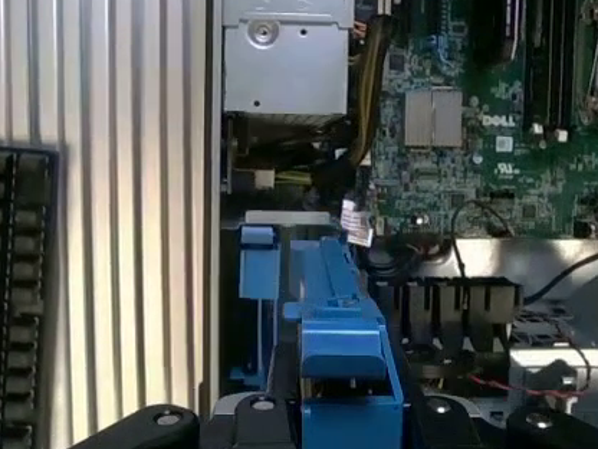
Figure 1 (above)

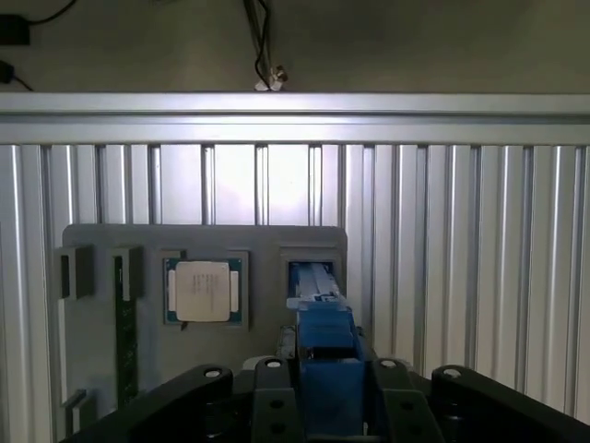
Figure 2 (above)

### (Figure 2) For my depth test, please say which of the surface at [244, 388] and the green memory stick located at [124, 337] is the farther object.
the green memory stick located at [124, 337]

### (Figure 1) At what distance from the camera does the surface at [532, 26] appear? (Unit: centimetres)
42.5 centimeters

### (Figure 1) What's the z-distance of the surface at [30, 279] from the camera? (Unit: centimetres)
42.7 centimeters

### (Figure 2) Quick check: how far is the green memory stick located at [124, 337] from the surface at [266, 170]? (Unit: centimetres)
15.6 centimeters

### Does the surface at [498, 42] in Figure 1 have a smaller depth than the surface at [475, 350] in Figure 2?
nope

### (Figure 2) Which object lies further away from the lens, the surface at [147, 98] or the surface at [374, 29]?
the surface at [374, 29]

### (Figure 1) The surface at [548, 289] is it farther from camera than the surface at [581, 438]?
yep

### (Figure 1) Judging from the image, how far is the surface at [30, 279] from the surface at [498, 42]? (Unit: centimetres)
37.6 centimeters

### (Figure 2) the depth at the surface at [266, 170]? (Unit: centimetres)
26.9 centimeters

